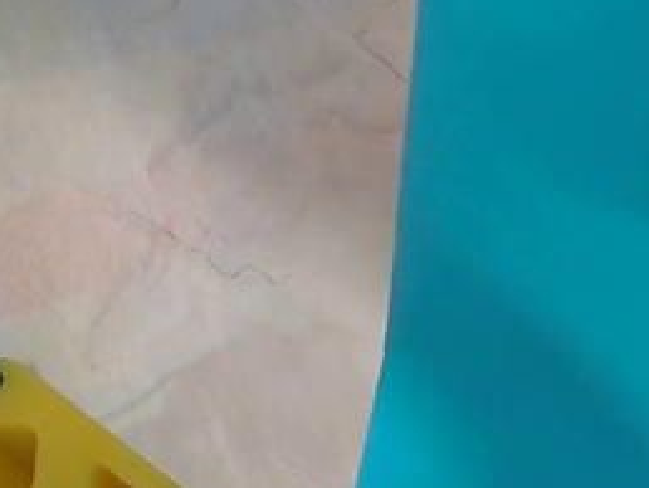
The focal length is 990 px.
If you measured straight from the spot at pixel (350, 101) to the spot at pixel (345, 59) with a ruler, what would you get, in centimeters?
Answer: 0.8cm
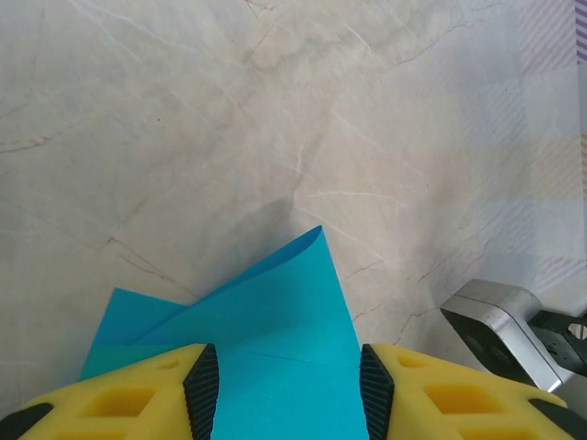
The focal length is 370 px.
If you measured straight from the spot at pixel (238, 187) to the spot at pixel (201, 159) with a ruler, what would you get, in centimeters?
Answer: 1.4cm
